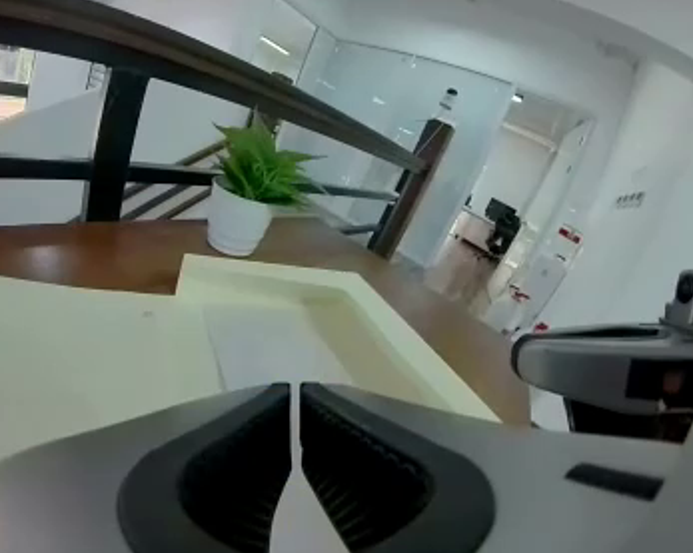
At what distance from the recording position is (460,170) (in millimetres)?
3372

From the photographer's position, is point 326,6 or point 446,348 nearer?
point 446,348

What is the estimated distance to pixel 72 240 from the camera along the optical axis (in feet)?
0.905

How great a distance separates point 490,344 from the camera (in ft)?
1.826

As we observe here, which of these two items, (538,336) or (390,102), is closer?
(538,336)

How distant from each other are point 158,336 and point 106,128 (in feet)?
1.082

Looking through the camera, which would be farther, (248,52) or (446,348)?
(248,52)

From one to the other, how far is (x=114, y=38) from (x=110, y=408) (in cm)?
42.1

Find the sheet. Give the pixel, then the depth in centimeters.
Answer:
(270, 336), 31.9 centimeters

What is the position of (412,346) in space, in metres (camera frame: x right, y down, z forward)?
(0.069, 0.073, 0.316)

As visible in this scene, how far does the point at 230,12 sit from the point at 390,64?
213.4cm

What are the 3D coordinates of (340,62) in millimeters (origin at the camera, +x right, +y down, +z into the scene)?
(9, -3039, 3709)

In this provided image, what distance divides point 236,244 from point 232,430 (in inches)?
15.14

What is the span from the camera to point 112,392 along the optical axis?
0.177 m

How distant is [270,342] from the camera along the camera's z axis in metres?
0.311

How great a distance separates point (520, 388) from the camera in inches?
18.08

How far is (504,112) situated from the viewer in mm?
3058

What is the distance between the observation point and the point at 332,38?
11.753 feet
